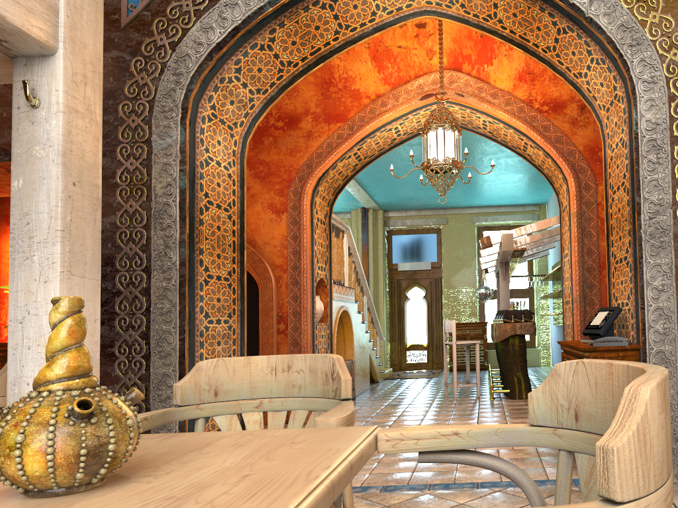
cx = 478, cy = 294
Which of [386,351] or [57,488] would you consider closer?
[57,488]

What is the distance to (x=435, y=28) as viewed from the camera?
7271 millimetres

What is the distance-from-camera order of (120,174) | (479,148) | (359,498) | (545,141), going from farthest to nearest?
(479,148), (545,141), (120,174), (359,498)

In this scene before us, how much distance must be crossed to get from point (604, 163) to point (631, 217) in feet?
3.80

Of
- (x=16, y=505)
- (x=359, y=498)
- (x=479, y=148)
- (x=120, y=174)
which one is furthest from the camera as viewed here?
(x=479, y=148)

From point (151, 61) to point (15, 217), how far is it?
2.80 meters

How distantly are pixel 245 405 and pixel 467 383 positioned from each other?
7.95 metres

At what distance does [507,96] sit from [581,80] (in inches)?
98.9

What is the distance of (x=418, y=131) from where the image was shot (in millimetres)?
8723

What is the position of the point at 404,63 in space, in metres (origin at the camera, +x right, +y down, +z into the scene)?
(-0.99, -3.10, 7.56)

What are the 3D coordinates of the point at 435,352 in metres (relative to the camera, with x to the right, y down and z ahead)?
(-1.06, 1.59, 15.48)

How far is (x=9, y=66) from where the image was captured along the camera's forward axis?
2.46 meters

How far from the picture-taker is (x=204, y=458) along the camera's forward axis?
46.6 inches

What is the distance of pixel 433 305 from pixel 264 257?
814 centimetres

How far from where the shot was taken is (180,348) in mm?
4446

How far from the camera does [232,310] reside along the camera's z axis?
208 inches

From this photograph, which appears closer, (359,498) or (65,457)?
(65,457)

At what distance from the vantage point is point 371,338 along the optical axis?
12385 mm

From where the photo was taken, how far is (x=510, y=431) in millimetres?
1392

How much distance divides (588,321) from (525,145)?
2754mm

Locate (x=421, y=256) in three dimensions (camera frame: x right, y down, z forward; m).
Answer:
(-1.51, -1.06, 15.67)

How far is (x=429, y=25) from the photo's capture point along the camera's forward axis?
23.7 ft

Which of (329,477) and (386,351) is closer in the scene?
(329,477)
